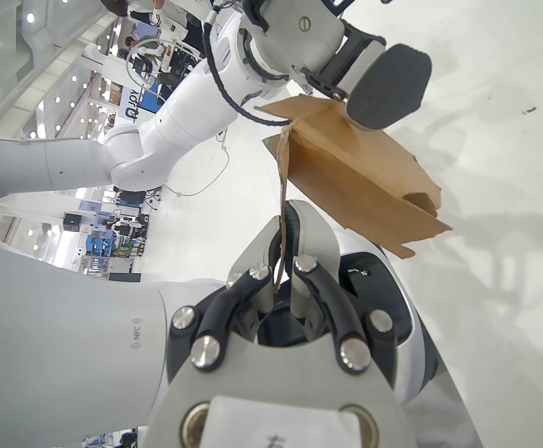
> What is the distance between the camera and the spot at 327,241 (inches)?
3.8 in.
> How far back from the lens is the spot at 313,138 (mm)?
120 mm.
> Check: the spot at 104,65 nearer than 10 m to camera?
Yes.
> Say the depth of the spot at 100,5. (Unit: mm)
4269 mm.
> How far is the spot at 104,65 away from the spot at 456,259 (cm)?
710.7 cm.
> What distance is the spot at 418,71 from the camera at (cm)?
12.1 cm.
